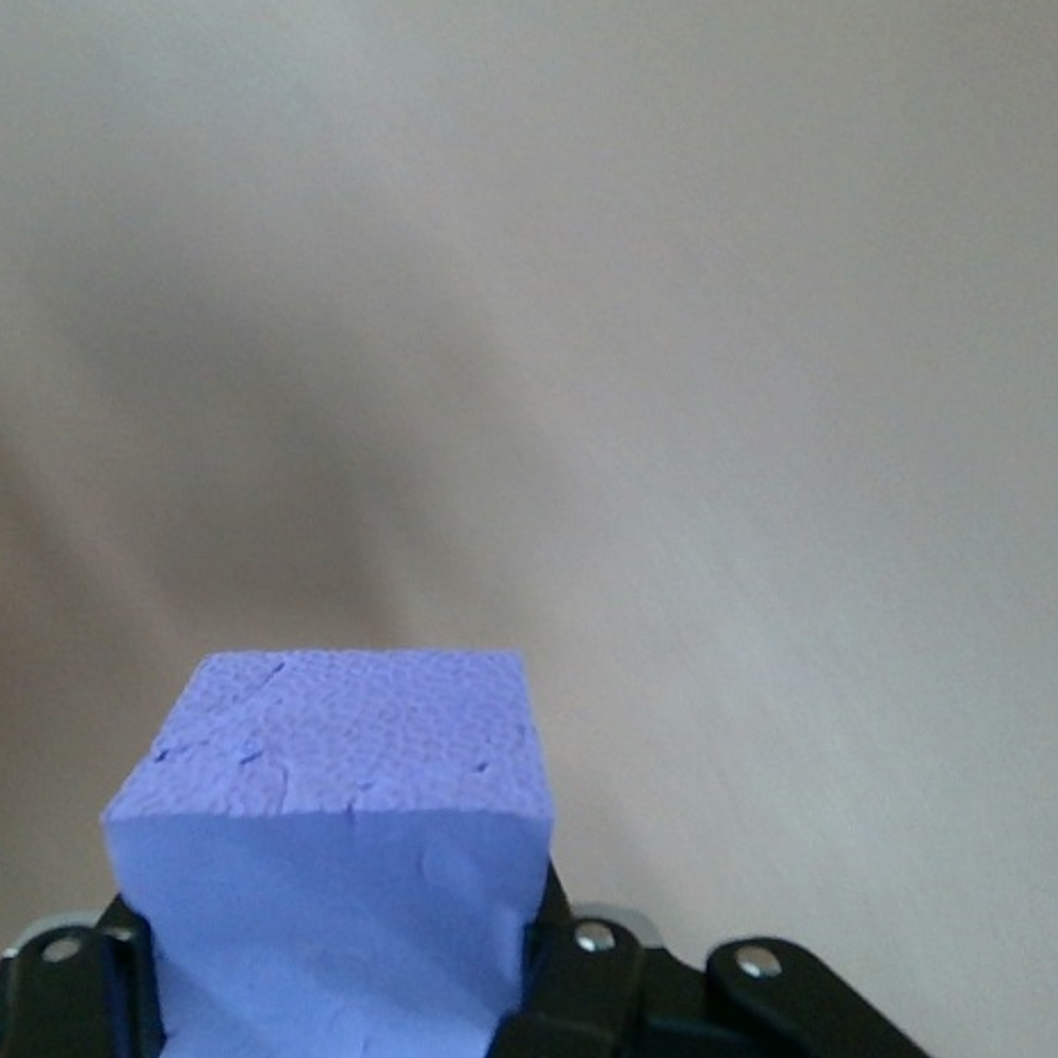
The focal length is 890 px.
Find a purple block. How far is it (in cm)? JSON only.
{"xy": [331, 824], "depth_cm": 11.6}
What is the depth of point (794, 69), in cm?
26.5
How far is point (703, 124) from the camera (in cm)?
26.9
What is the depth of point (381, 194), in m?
0.282
